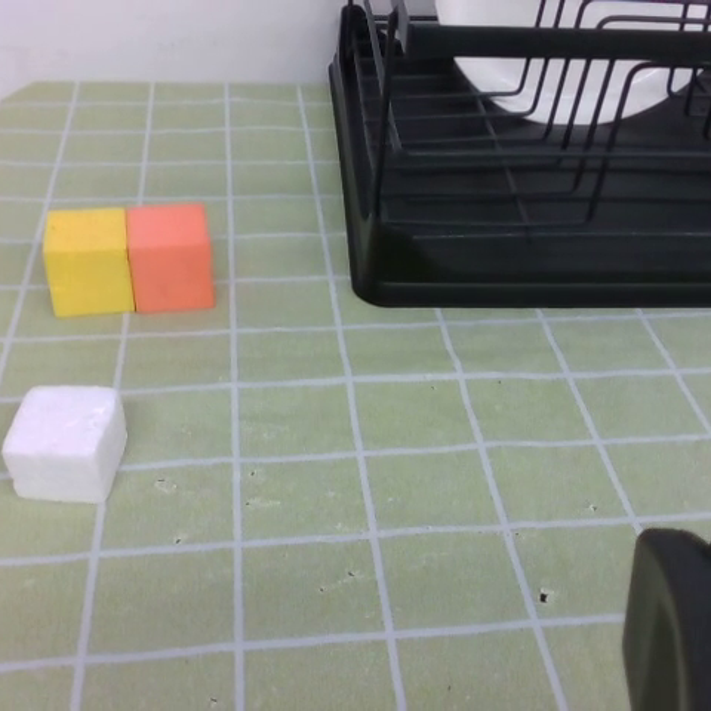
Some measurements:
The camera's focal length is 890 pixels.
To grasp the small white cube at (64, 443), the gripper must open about 43 mm.
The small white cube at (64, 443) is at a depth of 319 mm.
